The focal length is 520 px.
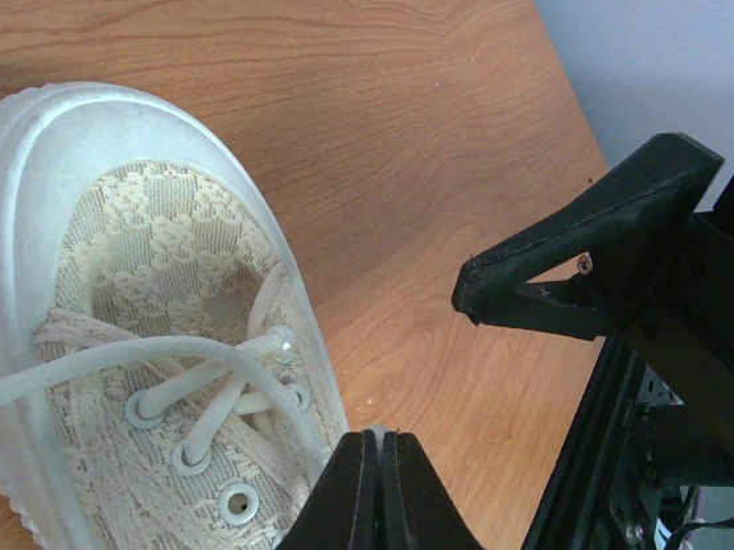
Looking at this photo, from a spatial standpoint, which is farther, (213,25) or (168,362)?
(213,25)

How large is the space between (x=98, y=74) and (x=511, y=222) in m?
0.282

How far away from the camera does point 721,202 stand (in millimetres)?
151

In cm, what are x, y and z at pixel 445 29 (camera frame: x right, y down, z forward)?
(5.9, -18.4, 38.5)

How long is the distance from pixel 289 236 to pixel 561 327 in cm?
12.3

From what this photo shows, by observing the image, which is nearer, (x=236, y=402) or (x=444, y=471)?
(x=236, y=402)

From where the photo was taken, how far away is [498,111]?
41.4 centimetres

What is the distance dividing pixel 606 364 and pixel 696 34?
37.3cm

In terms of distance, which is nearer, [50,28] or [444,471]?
[50,28]

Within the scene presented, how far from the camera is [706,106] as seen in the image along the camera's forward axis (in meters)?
0.553

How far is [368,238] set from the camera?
26.5 centimetres

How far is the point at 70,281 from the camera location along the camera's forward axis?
12.2 cm

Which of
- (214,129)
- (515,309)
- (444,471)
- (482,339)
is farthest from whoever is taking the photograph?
(482,339)

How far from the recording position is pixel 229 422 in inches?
4.98

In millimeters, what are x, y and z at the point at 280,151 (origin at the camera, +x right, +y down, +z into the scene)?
(-40, -57, 238)

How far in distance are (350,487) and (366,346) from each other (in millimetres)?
173

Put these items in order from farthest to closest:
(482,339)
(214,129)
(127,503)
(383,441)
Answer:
1. (482,339)
2. (214,129)
3. (127,503)
4. (383,441)

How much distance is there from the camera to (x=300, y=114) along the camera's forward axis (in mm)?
254

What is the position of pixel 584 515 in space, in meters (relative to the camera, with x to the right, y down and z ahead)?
(0.145, 0.160, 0.338)

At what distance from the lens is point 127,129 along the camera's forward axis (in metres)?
0.136

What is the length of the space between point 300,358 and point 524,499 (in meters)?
0.216

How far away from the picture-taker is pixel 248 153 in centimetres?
22.5

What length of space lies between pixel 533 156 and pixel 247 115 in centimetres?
28.9
